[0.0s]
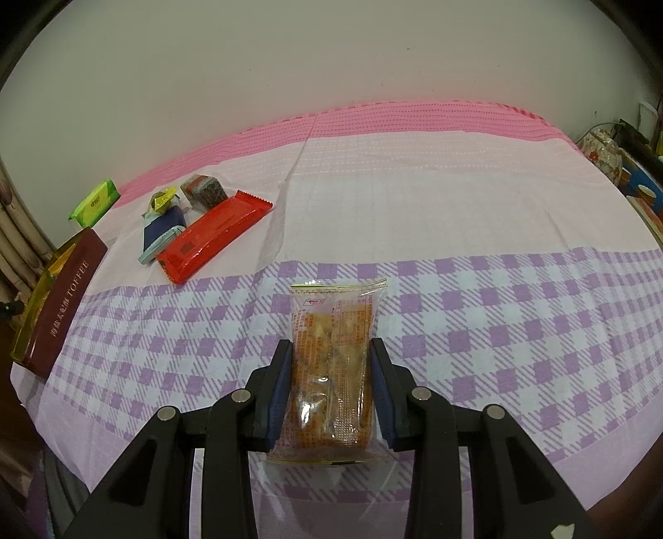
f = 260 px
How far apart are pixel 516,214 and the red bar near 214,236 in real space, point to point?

around 26.1 centimetres

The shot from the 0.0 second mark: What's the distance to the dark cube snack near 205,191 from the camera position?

around 22.7 centimetres

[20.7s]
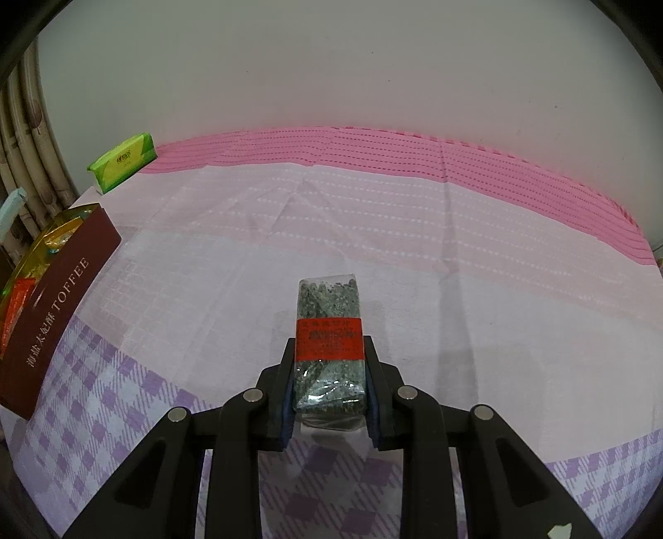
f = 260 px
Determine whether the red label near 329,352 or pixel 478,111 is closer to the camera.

the red label near 329,352

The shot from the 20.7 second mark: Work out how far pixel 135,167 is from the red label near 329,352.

around 49.9 centimetres

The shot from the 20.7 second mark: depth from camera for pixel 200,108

around 35.3 centimetres

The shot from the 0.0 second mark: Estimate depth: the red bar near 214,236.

around 20.0 centimetres

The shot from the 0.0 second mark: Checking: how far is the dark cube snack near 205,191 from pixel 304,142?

around 16.9 centimetres

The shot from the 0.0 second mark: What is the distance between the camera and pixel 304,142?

around 32.3 centimetres

